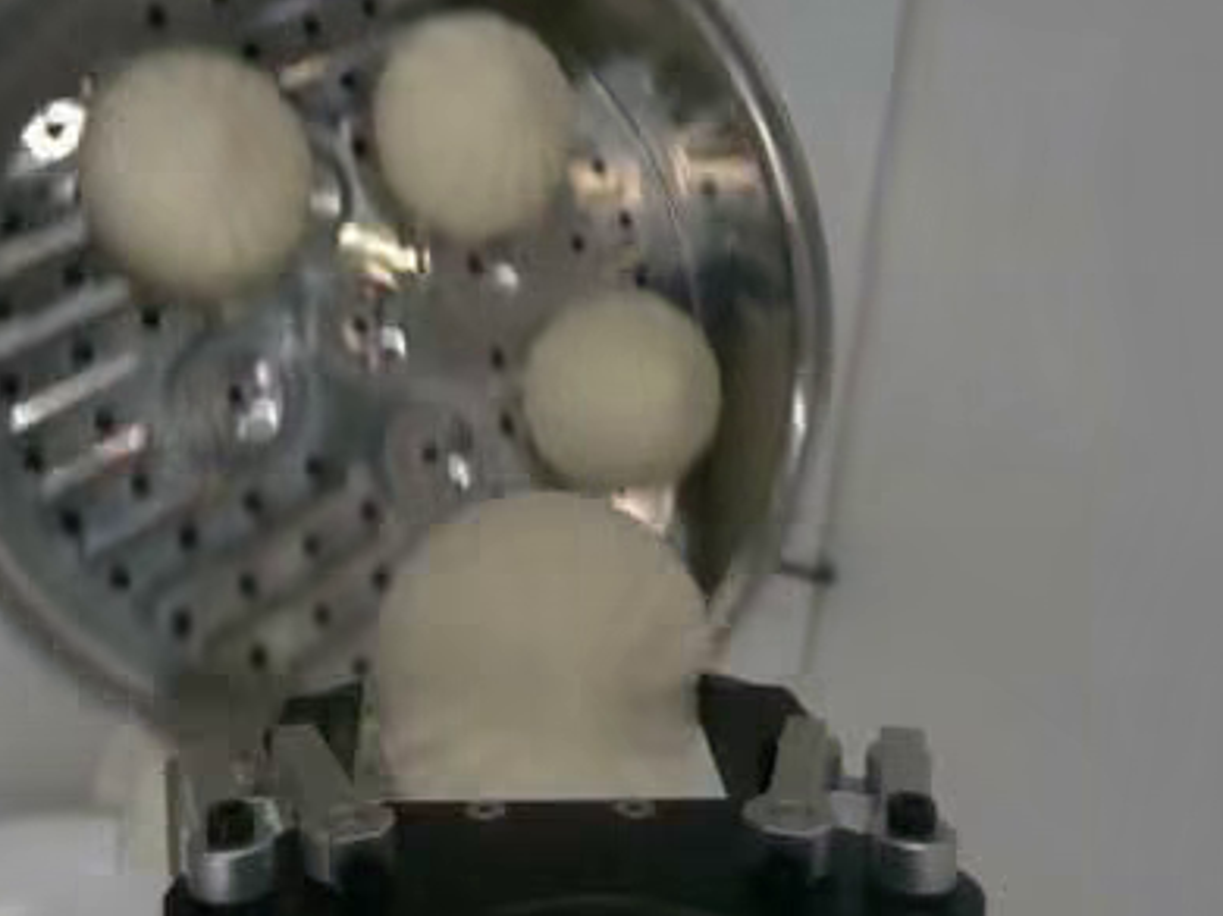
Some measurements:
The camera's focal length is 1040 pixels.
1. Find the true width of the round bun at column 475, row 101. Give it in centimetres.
6.8
